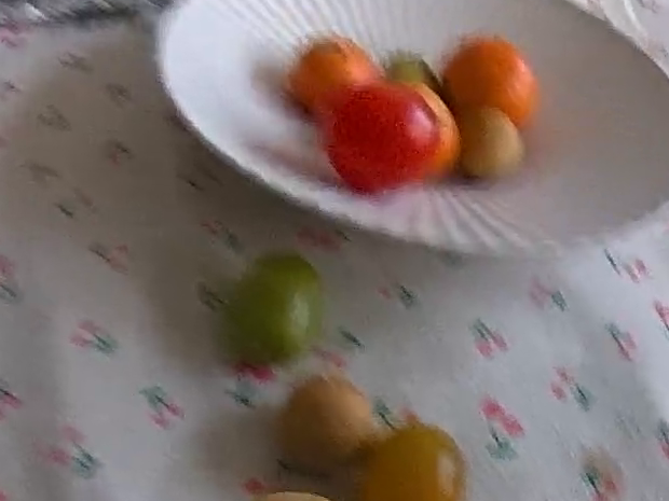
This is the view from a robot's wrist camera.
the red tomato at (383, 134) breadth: 0.037 m
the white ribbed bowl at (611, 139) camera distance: 0.300 m
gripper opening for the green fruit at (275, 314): 0.030 m
